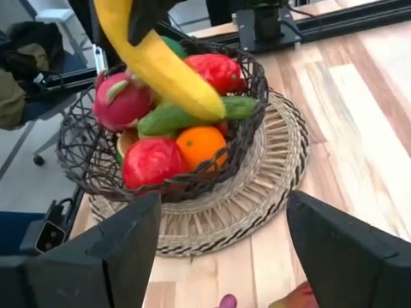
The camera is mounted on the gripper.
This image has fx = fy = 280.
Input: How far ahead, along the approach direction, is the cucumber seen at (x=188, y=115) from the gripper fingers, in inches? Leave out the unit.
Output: 10.1
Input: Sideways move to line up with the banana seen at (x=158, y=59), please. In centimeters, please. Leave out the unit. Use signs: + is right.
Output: -5.3
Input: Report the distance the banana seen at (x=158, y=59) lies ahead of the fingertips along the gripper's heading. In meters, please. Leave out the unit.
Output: 0.199
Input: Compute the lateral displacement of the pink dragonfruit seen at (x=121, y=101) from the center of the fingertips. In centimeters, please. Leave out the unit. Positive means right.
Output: -12.8
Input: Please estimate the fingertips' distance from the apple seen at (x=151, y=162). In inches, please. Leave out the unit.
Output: 8.9
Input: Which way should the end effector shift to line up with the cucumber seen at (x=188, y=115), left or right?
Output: left
